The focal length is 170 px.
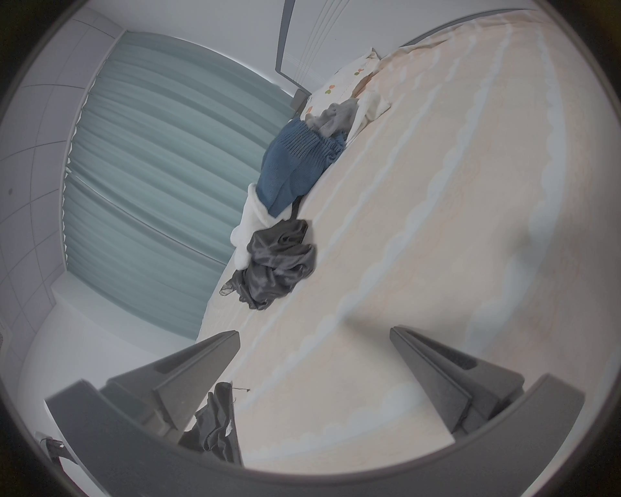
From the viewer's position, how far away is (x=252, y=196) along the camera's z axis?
292 millimetres

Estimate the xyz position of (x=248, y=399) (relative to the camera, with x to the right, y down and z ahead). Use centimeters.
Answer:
(-8.6, 20.8, 17.6)

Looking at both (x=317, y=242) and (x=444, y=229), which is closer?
(x=444, y=229)

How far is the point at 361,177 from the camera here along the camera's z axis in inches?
7.89

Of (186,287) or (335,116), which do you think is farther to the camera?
(186,287)

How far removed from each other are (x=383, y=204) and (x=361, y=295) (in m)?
0.09

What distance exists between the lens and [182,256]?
4.991 feet

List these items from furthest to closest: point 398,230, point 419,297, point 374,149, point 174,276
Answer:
1. point 174,276
2. point 374,149
3. point 398,230
4. point 419,297

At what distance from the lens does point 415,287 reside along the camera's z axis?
92 mm

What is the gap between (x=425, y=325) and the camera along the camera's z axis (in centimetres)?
7.6

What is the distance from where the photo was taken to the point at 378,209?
15.0 centimetres

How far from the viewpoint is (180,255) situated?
4.976ft

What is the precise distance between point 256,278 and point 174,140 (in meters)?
1.66

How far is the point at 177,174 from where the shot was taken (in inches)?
46.08

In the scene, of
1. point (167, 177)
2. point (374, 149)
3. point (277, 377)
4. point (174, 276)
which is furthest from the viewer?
point (174, 276)

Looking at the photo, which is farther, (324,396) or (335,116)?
(335,116)

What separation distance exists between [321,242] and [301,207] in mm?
154

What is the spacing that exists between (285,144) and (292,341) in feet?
1.03

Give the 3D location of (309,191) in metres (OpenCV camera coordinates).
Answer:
(-0.002, -0.123, 0.348)

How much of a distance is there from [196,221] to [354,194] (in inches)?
66.49

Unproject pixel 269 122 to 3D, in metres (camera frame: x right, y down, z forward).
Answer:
(-0.343, -1.071, 1.194)

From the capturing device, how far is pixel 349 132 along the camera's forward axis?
0.28m

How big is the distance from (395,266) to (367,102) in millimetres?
278
